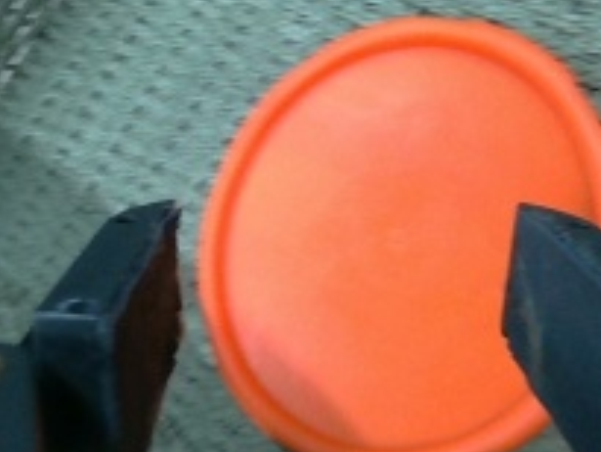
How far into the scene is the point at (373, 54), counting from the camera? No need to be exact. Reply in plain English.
Estimated at 9 inches.
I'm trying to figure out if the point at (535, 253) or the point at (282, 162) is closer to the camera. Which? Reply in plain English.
the point at (535, 253)
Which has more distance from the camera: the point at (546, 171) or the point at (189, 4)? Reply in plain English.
It would be the point at (189, 4).
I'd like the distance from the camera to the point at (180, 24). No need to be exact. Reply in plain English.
I'd estimate 12 inches.
